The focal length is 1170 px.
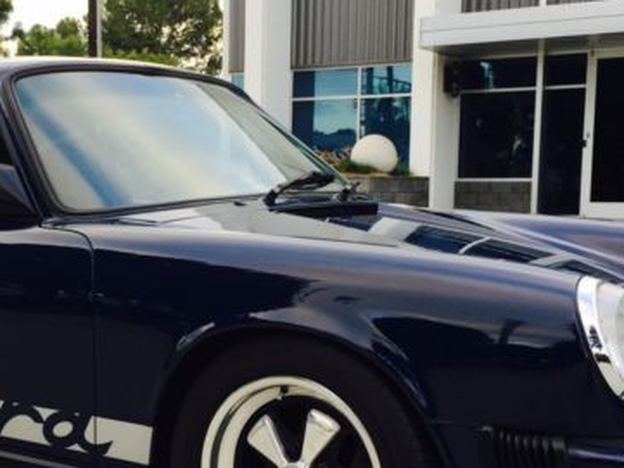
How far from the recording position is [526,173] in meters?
20.3

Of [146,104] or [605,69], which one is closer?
[146,104]

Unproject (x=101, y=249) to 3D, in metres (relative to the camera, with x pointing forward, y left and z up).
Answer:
(2.93, 0.53, -0.04)

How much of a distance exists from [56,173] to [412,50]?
1835 cm

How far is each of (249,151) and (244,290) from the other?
1.09m

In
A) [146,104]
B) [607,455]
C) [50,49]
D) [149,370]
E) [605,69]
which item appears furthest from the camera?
[50,49]

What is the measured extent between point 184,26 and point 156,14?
6.35ft

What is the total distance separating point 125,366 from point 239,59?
21319 mm

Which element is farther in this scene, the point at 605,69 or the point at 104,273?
the point at 605,69

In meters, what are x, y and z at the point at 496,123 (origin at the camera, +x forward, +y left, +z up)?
(20.58, -3.18, 1.89)

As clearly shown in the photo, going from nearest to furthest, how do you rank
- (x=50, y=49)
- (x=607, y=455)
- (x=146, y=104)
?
(x=607, y=455), (x=146, y=104), (x=50, y=49)

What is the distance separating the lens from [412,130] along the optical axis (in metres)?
20.7

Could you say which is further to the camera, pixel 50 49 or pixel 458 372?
pixel 50 49

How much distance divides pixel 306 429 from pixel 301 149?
1606 mm

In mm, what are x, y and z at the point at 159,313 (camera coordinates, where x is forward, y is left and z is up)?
(2791, 367, -191)

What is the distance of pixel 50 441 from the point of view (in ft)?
9.86

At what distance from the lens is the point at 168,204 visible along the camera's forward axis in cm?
321

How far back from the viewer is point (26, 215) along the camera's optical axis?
308 cm

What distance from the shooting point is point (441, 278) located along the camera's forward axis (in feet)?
8.32

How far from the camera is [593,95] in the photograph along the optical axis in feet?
64.0

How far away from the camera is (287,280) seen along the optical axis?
8.69 feet

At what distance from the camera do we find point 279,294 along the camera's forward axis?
2640mm

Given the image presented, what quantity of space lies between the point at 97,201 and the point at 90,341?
0.43 meters
